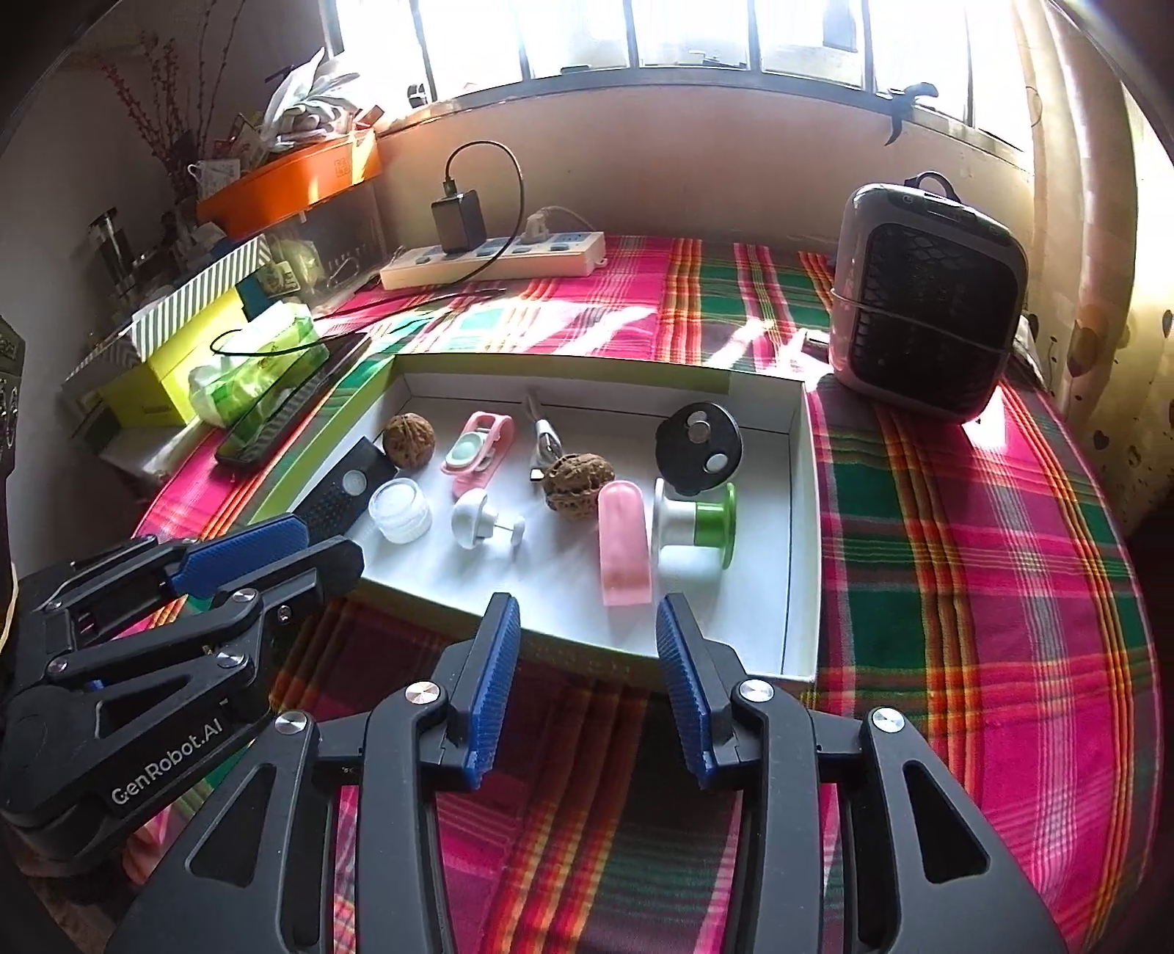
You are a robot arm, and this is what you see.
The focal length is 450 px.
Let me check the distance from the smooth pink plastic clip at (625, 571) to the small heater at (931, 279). 215 millimeters
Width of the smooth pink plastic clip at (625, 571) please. 18 millimeters
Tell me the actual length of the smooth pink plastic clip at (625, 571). 49 millimeters
